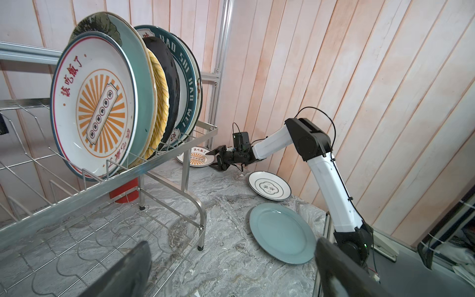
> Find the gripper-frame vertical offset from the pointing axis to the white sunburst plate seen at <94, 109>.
3.4 cm up.
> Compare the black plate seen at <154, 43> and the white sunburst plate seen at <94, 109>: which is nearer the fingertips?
The white sunburst plate.
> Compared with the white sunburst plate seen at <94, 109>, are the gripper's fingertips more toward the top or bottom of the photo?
Bottom.
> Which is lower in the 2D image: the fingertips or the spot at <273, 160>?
The fingertips.
